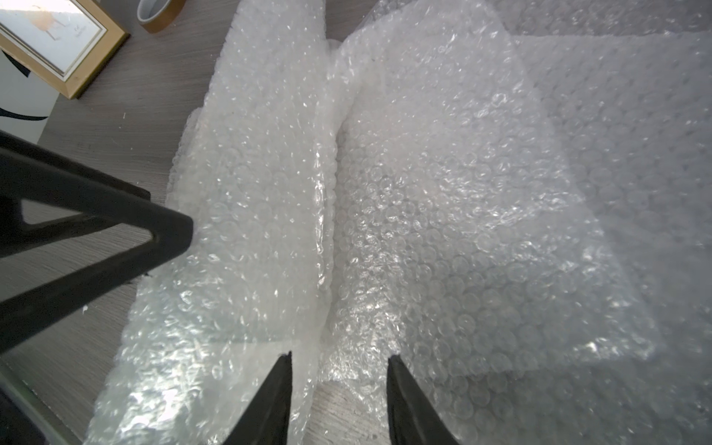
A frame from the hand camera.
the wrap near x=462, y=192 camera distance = 6.0 inches
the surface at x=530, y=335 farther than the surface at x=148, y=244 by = 1.2 inches
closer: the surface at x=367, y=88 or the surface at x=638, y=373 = the surface at x=638, y=373
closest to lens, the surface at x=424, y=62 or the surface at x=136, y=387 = the surface at x=136, y=387
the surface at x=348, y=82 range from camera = 7.7 inches
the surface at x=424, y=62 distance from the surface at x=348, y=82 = 2.2 inches
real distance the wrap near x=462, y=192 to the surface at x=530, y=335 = 3.1 inches
